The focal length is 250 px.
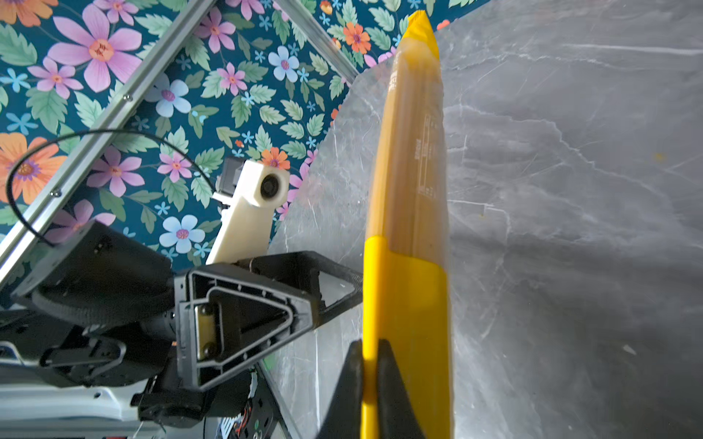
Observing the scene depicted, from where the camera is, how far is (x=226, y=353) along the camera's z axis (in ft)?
0.454

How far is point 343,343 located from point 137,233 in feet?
1.826

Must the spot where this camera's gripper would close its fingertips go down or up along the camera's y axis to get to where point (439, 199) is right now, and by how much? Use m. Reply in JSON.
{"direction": "up", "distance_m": 0.056}

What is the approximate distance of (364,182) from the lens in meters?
0.466

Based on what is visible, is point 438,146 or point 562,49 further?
point 562,49

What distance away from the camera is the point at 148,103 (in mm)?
545

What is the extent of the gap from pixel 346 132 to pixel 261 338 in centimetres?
56.2

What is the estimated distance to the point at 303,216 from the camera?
0.585 meters

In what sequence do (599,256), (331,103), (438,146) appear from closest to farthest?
1. (438,146)
2. (599,256)
3. (331,103)

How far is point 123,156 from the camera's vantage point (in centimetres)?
53.0

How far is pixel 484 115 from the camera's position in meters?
0.333

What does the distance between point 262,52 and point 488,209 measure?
0.715 metres

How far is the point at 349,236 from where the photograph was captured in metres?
0.424

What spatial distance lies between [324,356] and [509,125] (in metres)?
0.371

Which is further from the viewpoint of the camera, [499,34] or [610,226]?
[499,34]

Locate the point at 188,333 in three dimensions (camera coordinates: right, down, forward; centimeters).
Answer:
(-10.2, 6.4, 13.8)

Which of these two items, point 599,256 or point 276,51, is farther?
point 276,51

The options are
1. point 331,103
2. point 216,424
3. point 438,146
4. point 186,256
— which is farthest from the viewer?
point 331,103

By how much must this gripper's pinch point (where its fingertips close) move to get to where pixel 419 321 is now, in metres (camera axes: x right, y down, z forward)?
(0.021, -0.011, 0.000)

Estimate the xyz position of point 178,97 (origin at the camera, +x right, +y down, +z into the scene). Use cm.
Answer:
(-44.7, -25.2, 57.6)

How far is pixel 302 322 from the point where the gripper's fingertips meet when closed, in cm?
5.0

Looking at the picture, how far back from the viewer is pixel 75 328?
190mm

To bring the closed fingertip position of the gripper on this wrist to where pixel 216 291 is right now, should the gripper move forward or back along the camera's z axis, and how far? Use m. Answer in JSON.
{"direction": "forward", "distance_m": 0.047}

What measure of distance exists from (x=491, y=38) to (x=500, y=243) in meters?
0.337

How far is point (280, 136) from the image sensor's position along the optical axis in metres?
0.729

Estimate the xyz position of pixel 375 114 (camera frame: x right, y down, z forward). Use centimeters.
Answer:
(1.7, -20.9, 56.2)

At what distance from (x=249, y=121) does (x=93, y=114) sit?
0.970ft
